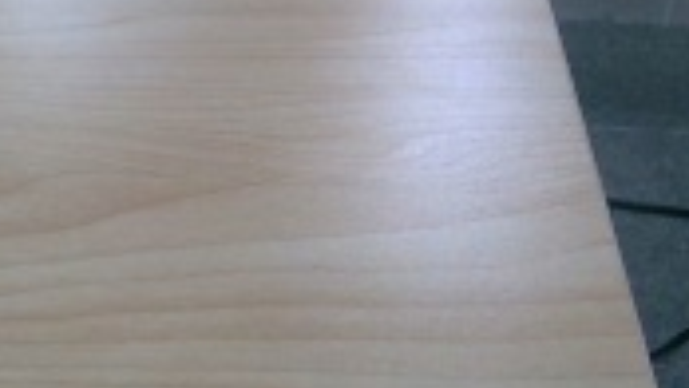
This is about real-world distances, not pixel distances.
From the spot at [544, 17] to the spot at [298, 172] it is 0.12 m.
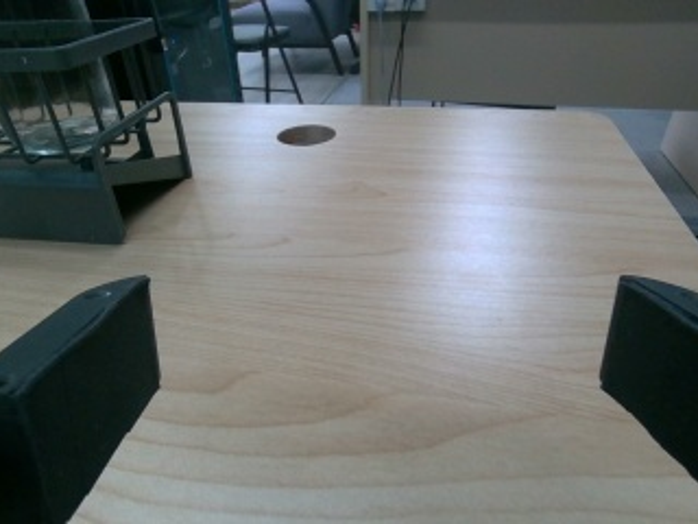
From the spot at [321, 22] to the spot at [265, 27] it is 0.95 m.
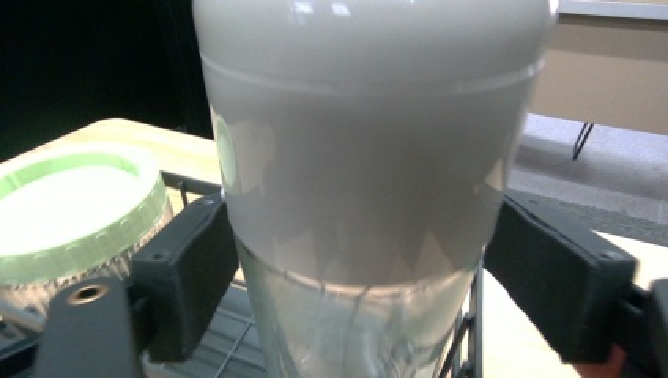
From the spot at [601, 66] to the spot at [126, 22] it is 1.60 m.
